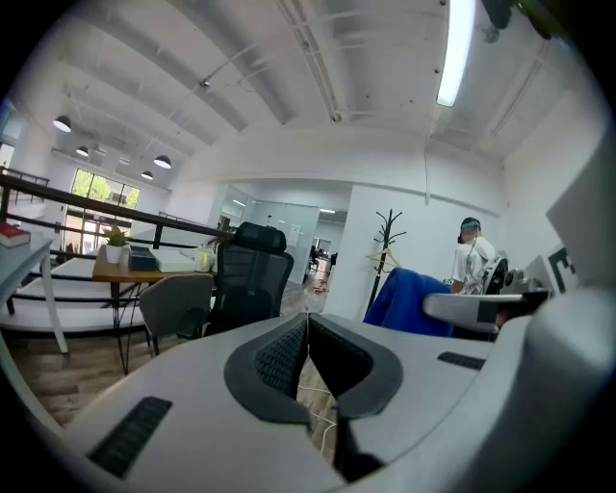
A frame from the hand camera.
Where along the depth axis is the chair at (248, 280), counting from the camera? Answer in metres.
0.92 metres
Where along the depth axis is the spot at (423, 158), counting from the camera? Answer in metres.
1.56 metres
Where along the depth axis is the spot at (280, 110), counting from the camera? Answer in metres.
2.33 metres
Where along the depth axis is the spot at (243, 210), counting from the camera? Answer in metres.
4.60 metres
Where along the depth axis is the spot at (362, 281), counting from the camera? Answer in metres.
1.75 metres
